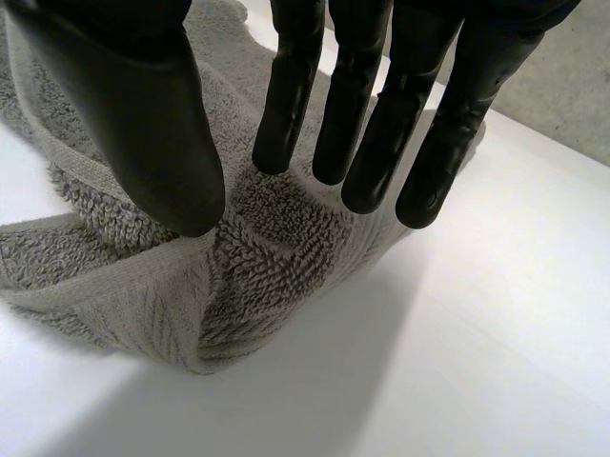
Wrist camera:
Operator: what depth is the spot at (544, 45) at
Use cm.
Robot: 54.8 cm.
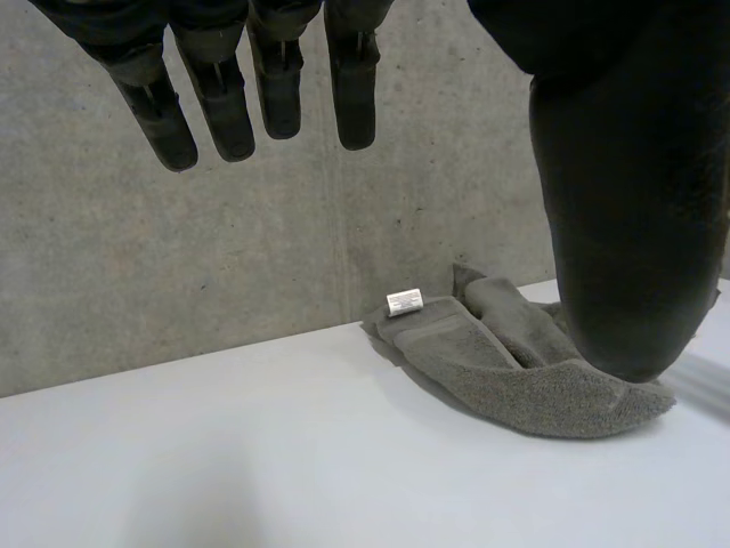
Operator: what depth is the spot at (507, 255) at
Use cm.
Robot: 80.8 cm.
